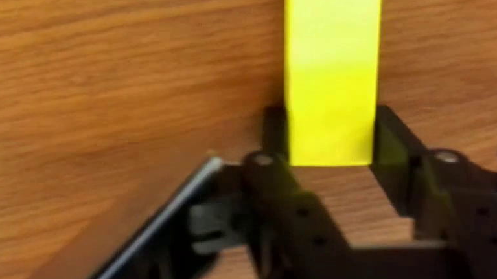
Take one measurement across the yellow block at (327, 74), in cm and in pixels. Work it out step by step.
True size ≈ 2.9 cm
Edge pixels: (285, 74), (377, 74)
Size in pixels = 377 − 285 = 92 px
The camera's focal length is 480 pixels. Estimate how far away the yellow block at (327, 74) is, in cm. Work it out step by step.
Depth = focal length × true size / size in pixels = 480 × 2.9 / 92 = 15.1 cm
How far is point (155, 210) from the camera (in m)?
0.104
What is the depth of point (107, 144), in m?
0.169
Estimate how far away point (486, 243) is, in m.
0.089
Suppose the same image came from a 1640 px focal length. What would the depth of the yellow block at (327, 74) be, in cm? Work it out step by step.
Depth = focal length × true size / size in pixels = 1640 × 2.9 / 92 = 51.7 cm
